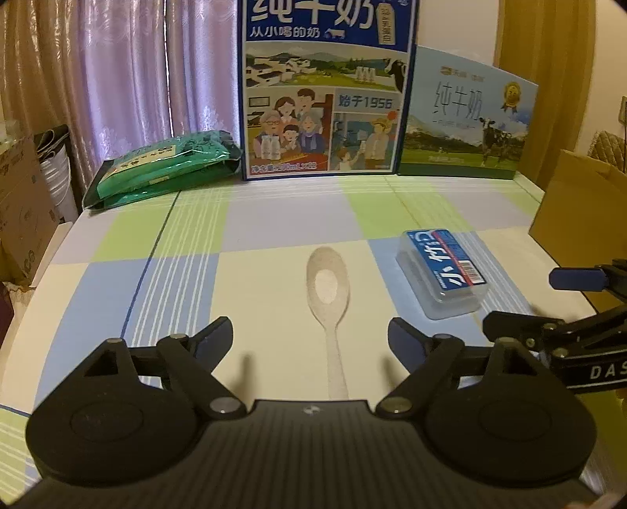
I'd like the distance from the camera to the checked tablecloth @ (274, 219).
About 312 mm.
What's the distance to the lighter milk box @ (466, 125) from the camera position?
About 378 mm.
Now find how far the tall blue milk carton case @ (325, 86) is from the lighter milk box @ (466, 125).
About 232 mm.
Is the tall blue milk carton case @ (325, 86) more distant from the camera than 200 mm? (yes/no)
Yes.
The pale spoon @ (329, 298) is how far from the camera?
About 230 mm.
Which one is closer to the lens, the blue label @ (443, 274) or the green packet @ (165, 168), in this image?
The blue label.
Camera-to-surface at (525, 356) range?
About 70 mm.
